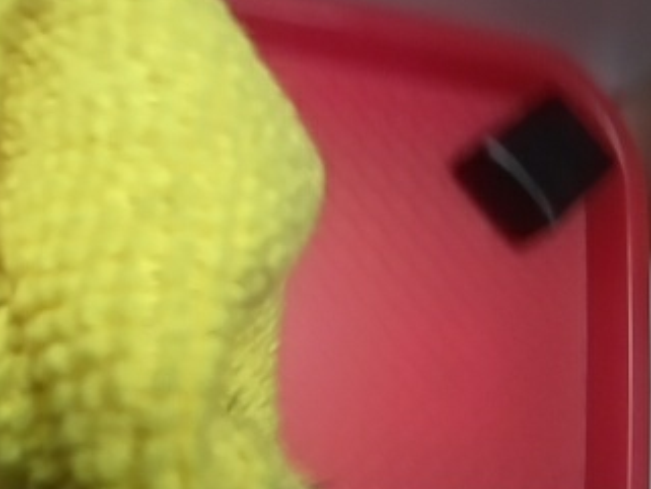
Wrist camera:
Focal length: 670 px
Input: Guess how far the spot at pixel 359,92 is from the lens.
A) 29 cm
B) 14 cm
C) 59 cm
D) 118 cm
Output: A
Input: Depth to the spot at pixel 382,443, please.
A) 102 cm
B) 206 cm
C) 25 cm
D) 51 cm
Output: C
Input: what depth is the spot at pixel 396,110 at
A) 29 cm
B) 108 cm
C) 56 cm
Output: A
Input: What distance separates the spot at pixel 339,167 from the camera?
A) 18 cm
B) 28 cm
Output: B
